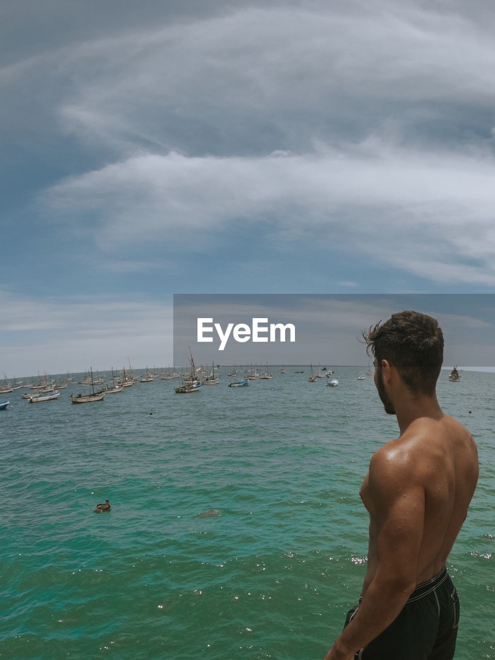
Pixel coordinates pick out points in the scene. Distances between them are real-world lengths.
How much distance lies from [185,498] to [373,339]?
16136 millimetres

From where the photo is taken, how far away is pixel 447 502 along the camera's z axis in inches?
90.9

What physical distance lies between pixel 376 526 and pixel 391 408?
29.3 inches

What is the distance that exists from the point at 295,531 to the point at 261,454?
12.6 m

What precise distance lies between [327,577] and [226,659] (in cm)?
342

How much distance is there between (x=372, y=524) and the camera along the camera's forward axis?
255 cm

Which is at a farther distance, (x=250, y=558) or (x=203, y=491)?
(x=203, y=491)

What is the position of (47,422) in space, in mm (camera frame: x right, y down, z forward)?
(-26444, 12150, 54125)

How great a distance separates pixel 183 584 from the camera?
993 centimetres

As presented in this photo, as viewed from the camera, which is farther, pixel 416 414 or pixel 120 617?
pixel 120 617

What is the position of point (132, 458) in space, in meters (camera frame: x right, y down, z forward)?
(-7.47, 8.31, 26.58)

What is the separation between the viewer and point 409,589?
2.20 metres

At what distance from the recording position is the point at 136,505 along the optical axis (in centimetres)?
1664

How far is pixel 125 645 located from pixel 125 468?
16.4m

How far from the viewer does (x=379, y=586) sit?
2215mm

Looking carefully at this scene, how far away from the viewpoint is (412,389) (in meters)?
2.60

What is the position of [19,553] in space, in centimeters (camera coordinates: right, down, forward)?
(-700, 686, 1261)

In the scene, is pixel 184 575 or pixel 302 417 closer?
pixel 184 575

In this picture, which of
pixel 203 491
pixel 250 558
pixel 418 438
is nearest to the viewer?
pixel 418 438

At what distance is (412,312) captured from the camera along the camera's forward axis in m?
2.65

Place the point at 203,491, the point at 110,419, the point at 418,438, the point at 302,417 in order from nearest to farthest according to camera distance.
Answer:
the point at 418,438, the point at 203,491, the point at 302,417, the point at 110,419

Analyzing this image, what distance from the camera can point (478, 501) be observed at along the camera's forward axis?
588 inches

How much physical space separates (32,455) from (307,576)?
2764 centimetres
